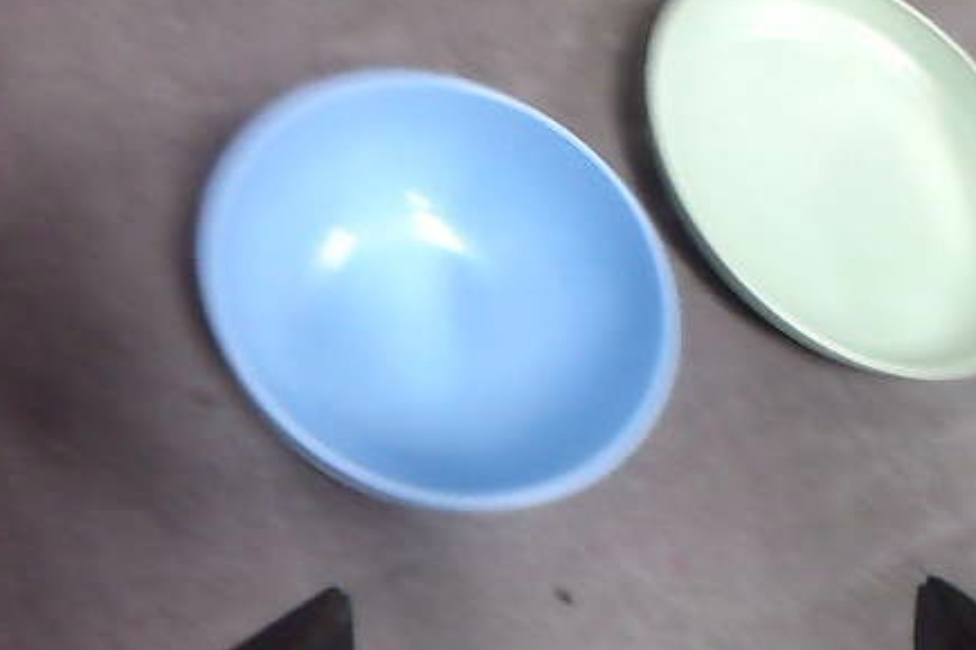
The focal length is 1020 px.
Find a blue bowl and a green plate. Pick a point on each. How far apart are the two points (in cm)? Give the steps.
Blue bowl: at (437, 289), depth ≈ 34.6 cm
Green plate: at (857, 176), depth ≈ 46.2 cm
Gap across the image ≈ 17.8 cm
Depth gap = 46.2 - 34.6 = 11.6 cm
Distance = sqrt(gap across the image^2 + depth gap^2) = sqrt(17.8^2 + 11.6^2) = 21.2 cm
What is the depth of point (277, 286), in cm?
31.0
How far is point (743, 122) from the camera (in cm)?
44.0
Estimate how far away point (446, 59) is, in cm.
39.6
